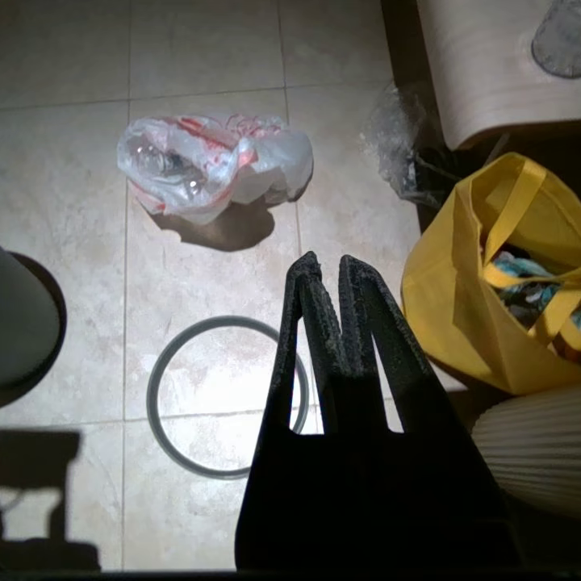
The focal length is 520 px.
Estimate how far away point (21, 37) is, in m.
1.063
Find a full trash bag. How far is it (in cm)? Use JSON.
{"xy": [212, 165], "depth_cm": 72.6}
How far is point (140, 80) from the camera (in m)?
1.032
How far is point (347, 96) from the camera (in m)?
1.022
